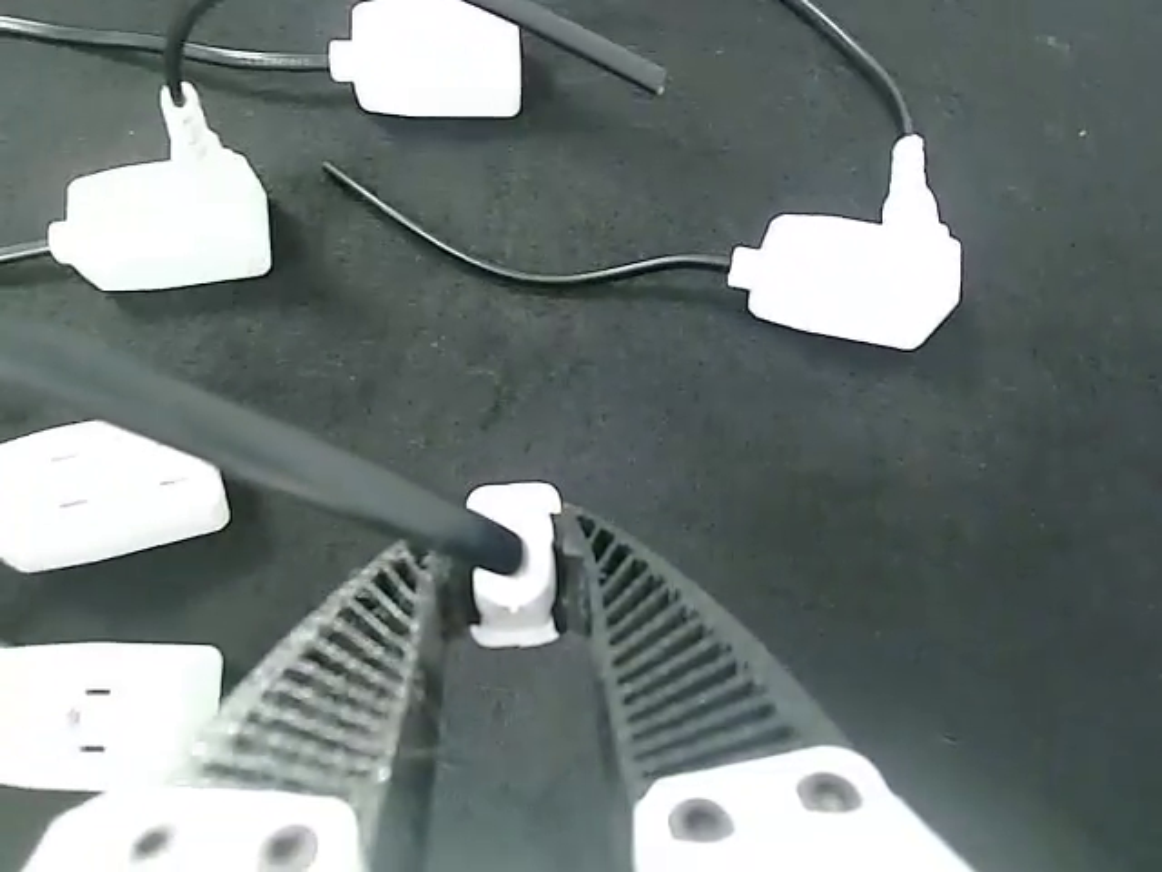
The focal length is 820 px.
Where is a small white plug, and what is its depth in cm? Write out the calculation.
Location: (422, 59)
Edge pixels: (329, 59), (520, 59)
Size in pixels = 520 - 329 = 191 px
Physical size: about 5.7 cm
Distance = focal length * physical size / size in pixels = 820 * 5.7 / 191 = 24.5 cm
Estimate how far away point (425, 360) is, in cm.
22.9
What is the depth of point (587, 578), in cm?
11.5
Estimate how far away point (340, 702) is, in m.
0.090
